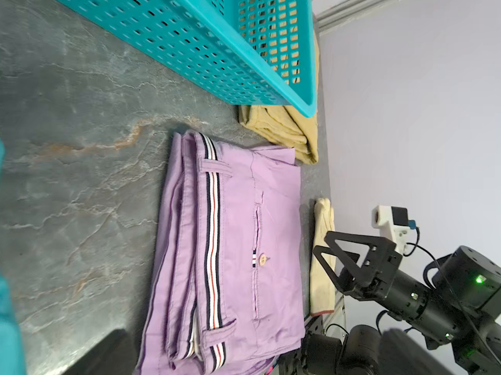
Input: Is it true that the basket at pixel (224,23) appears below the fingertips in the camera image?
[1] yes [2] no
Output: [2] no
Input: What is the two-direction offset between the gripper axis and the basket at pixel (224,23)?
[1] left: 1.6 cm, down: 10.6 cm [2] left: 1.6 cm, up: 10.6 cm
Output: [2] left: 1.6 cm, up: 10.6 cm
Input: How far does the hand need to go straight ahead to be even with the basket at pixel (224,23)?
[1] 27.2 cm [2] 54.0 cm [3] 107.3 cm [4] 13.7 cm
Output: [4] 13.7 cm
